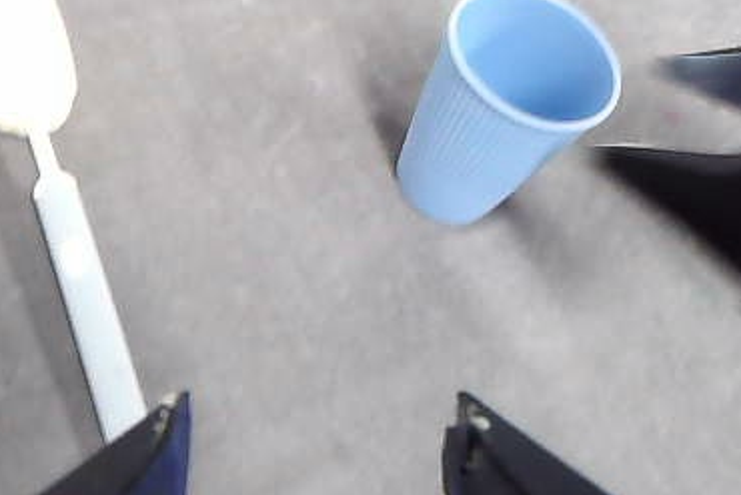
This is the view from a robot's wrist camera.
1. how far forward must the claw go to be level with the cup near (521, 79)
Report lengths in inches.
13.4 inches
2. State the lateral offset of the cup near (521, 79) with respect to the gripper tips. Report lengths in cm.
10.0 centimeters to the right
